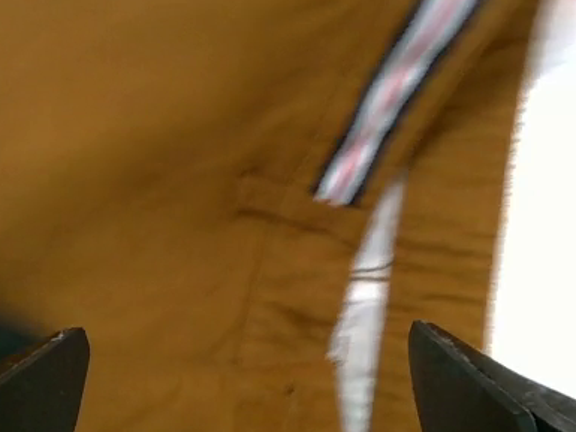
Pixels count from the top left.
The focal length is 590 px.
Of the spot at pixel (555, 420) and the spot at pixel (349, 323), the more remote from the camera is the spot at pixel (349, 323).
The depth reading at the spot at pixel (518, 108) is 228 mm.
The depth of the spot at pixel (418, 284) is 225 mm.
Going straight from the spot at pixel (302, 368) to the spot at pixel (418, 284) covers 56 mm.
